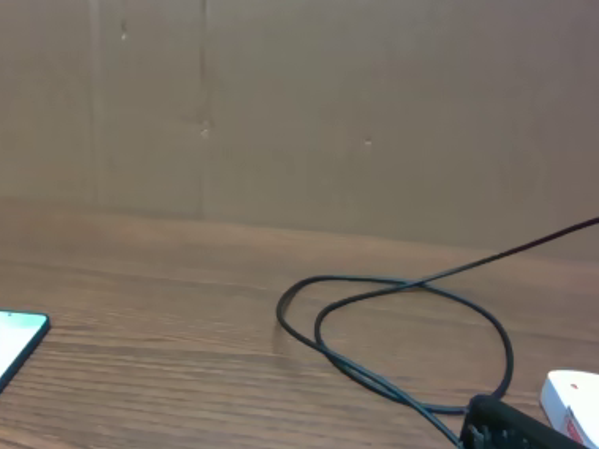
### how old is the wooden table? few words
can't tell from the photo

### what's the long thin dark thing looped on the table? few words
a black cable

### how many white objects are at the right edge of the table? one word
One

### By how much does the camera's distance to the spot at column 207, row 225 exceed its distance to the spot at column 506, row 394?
9 in behind.

